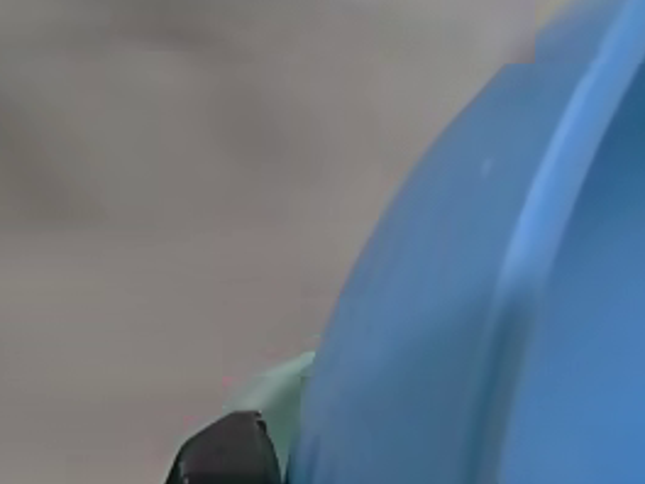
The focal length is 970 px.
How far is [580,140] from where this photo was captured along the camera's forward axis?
0.197 feet

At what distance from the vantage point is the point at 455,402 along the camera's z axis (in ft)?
0.194

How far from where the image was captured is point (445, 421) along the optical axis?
0.059 m

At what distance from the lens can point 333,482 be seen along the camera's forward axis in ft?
0.222

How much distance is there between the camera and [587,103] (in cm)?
6.0

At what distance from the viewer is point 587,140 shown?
6.0 centimetres

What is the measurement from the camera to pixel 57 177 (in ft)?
0.914

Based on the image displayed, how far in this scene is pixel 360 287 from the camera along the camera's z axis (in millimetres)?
79
